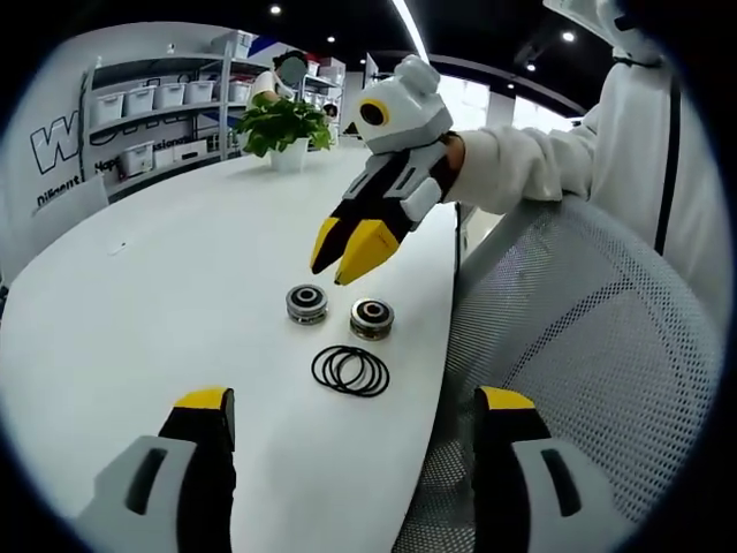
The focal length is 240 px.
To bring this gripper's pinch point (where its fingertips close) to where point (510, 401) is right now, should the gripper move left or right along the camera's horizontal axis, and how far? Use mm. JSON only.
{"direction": "right", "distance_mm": 60}

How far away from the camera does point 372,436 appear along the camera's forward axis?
151 mm

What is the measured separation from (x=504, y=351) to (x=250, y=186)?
0.722 m

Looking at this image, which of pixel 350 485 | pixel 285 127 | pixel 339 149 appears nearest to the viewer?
pixel 350 485

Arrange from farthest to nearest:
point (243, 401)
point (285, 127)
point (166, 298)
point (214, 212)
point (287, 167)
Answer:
point (287, 167) → point (285, 127) → point (214, 212) → point (166, 298) → point (243, 401)

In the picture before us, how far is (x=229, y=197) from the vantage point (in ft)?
1.765

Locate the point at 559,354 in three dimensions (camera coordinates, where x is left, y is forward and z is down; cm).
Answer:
(-15.4, 13.8, 5.8)

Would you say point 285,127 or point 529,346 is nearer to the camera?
point 529,346

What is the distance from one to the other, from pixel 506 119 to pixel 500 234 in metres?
5.955

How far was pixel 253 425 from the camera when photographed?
0.470 feet

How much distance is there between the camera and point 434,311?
0.889 ft

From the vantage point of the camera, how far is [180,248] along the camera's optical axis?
0.322 meters

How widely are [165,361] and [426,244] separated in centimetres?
40.8

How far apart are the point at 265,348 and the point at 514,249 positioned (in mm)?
308

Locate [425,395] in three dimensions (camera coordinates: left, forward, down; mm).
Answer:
(-53, 183, 96)

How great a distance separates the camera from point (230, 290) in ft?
0.851

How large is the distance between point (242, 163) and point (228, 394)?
1.233 m

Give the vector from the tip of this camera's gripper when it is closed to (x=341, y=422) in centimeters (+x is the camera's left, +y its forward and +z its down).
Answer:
(1.9, 4.3, 4.6)

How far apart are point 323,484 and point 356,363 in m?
0.109

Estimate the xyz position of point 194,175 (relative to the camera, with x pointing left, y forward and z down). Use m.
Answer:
(0.735, 0.802, -0.459)

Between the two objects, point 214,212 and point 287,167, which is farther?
point 287,167

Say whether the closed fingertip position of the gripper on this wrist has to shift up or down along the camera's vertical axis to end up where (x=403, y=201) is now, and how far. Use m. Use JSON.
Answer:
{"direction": "up", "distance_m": 0.113}

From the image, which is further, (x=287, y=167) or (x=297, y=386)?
(x=287, y=167)

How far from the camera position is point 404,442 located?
0.148 metres

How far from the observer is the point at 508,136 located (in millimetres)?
197

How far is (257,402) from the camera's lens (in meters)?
0.160

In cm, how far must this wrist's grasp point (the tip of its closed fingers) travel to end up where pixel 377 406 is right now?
7.0
